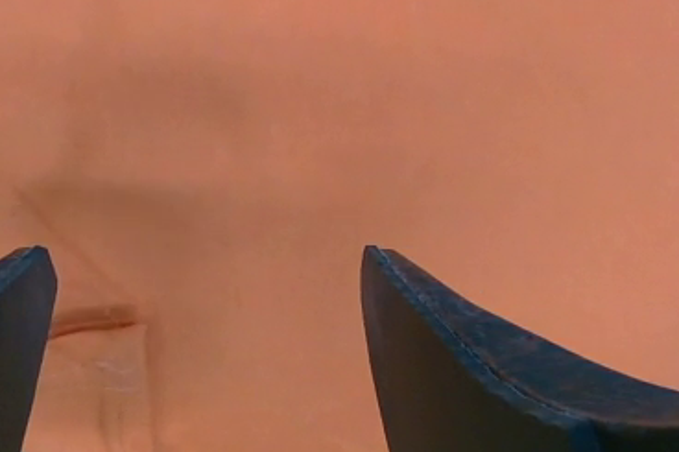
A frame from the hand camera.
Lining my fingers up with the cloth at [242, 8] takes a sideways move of 9 millimeters right.
